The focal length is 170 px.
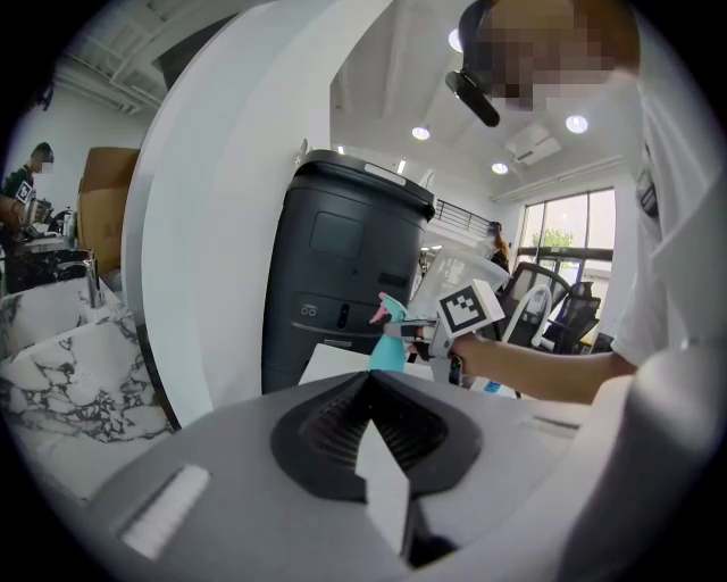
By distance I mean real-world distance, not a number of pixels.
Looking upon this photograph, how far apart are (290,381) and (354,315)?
349 millimetres

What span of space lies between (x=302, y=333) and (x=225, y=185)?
454 mm

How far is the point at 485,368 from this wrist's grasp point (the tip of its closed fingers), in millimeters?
212

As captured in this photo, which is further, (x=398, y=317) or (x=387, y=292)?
(x=387, y=292)

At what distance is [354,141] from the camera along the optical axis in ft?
14.691

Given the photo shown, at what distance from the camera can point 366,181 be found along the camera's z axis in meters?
0.464

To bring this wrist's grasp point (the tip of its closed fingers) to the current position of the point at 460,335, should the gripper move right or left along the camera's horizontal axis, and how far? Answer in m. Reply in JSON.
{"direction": "right", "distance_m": 0.130}

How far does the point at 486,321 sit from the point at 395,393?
17.7 cm

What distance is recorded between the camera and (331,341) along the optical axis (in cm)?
56.4

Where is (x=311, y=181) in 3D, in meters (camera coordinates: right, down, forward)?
(-0.166, -0.328, 0.453)

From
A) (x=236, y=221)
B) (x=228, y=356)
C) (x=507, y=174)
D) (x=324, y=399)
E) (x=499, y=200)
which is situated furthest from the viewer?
(x=499, y=200)

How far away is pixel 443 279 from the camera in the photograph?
2.458ft

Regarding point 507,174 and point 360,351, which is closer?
point 360,351

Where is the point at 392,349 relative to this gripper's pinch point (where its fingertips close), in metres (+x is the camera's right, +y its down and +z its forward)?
(0.043, 0.065, 0.216)

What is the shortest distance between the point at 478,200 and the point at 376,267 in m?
6.995

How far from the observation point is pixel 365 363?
423 mm

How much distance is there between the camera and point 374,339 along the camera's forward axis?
61.7cm

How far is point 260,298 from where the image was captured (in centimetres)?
42.4

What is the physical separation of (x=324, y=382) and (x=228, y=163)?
32.8 centimetres

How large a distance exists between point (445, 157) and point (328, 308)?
664.7 centimetres

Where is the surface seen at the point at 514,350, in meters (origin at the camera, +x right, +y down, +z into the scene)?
(0.217, 0.090, 0.199)

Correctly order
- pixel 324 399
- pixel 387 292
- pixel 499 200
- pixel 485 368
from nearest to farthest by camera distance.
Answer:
pixel 324 399, pixel 485 368, pixel 387 292, pixel 499 200

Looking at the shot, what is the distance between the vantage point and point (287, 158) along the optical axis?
33.9cm

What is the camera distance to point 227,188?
20.6 centimetres

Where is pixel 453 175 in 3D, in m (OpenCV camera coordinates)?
(3.029, -3.983, 4.929)

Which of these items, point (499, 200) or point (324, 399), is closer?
point (324, 399)

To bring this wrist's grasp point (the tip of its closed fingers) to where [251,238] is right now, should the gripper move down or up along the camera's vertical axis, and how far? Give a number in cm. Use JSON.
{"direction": "up", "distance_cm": 16.4}
